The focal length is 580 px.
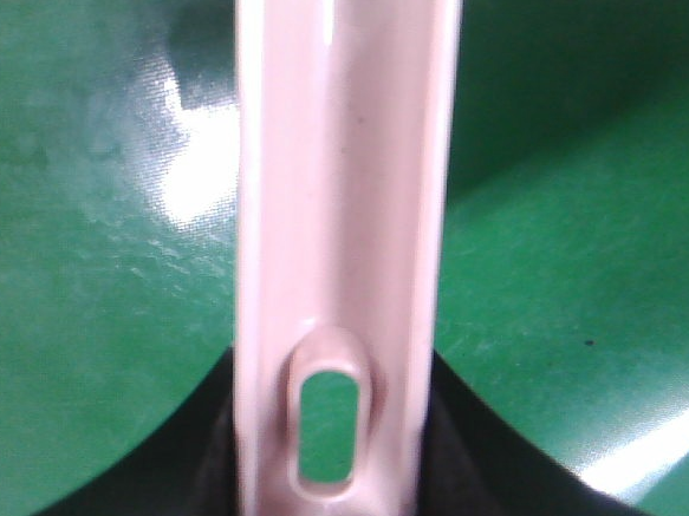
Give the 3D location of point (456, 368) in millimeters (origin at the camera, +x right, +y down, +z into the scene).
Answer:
(38, 38, 201)

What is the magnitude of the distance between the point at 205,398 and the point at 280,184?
39 mm

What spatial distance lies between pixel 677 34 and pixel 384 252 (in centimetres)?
10.2

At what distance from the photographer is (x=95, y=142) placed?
16.6 centimetres

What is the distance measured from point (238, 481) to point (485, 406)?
4.0cm

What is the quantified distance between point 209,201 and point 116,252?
0.04 m

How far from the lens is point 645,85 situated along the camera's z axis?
155mm

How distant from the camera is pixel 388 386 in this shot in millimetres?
106

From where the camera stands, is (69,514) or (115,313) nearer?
(69,514)

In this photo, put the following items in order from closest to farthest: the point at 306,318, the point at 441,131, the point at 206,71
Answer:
the point at 441,131, the point at 306,318, the point at 206,71

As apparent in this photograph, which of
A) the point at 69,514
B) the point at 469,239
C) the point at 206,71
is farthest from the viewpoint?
the point at 469,239

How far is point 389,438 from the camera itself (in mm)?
84

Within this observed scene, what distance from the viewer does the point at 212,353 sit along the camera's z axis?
203 mm

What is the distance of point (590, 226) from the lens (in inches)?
6.91

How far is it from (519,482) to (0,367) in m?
0.20

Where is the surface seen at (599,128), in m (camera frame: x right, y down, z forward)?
(0.069, -0.035, 0.161)

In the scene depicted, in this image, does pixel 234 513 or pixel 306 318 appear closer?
pixel 234 513

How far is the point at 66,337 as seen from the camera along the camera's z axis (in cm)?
20.4

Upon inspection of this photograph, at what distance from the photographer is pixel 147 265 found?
0.612 ft

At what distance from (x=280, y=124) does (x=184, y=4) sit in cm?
6.9

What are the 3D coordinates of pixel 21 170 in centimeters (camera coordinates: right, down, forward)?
(-9.7, -2.6, 17.2)

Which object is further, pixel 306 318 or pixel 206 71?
pixel 206 71

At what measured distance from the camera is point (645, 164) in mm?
165
